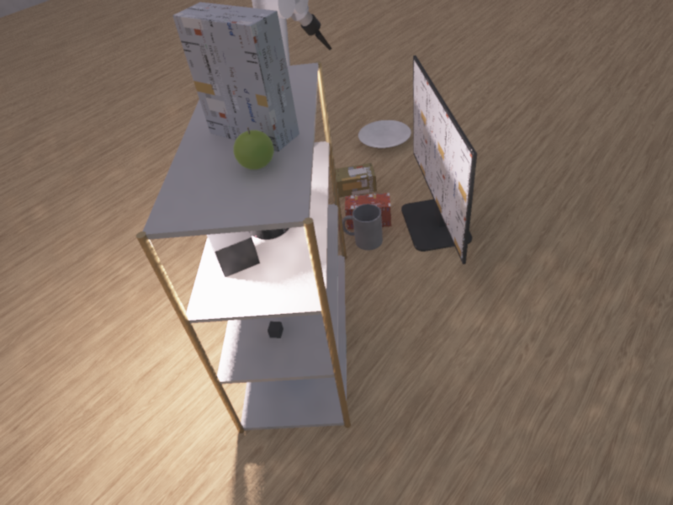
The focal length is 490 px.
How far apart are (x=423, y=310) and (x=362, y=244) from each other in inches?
11.17

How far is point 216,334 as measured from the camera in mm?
1275

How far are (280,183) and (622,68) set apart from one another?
1.967 m

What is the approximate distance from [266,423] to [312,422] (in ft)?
0.333

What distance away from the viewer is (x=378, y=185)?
1.661 metres

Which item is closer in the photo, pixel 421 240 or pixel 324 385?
pixel 324 385

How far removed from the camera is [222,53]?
721 millimetres

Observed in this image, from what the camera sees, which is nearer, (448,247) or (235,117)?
(235,117)

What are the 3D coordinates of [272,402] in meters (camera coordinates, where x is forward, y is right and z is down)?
(1.104, -0.144, 0.337)

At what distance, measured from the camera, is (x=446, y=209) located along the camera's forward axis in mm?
1311

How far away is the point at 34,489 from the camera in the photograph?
1.030 m

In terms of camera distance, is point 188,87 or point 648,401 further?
point 188,87

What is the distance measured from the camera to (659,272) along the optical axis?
4.149 ft

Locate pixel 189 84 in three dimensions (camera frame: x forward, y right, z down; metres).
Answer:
(2.423, -0.723, -0.826)

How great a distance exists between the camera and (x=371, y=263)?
4.597 feet

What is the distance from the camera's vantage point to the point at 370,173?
5.261 feet

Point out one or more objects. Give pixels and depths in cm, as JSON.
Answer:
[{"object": "monitor", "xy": [441, 172], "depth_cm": 129.9}, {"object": "cube", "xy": [275, 329], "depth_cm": 98.3}, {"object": "box", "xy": [356, 180], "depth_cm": 159.8}]

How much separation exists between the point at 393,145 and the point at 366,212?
1.576 ft
